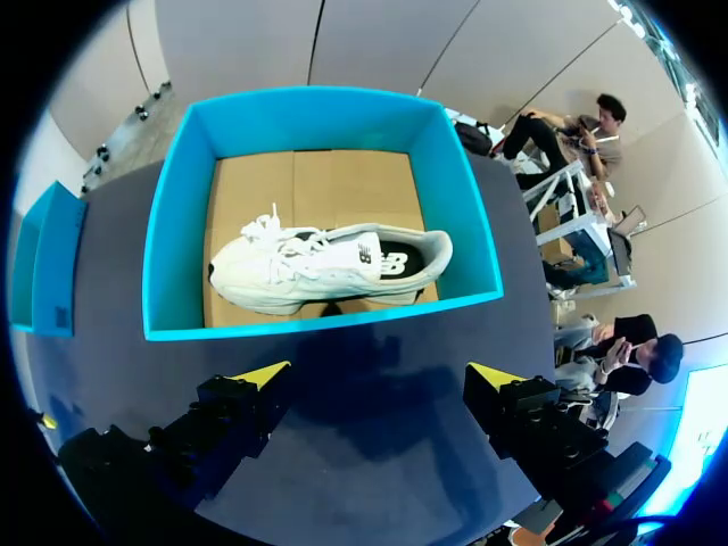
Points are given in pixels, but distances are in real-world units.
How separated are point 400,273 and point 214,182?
334 mm

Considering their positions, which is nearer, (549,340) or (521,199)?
(549,340)

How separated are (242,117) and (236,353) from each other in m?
0.33

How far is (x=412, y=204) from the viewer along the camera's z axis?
15.47 inches

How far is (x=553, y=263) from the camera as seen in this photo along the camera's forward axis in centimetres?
105.1

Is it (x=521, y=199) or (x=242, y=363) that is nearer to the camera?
(x=242, y=363)

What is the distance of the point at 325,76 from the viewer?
990 mm

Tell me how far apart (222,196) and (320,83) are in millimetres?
1256

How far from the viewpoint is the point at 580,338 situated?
861 mm

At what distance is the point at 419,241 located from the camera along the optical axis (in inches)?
11.43

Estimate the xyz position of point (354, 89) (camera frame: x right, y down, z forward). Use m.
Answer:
(-0.034, -0.259, 0.249)

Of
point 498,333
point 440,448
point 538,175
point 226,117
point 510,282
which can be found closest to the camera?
point 226,117

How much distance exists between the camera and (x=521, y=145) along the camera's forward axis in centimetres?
132.9

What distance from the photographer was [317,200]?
13.63 inches

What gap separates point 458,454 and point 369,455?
0.17 meters

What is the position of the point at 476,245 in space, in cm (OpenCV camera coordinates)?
(11.9, -4.3, 27.7)

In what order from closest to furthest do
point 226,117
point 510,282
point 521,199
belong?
point 226,117 < point 510,282 < point 521,199

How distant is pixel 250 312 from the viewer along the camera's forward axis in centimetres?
29.0

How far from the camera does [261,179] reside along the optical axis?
12.80 inches

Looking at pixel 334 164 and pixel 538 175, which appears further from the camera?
pixel 538 175

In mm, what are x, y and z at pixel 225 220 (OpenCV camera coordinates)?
(-231, -90, 299)

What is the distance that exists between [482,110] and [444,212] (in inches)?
73.00

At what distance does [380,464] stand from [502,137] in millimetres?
2328
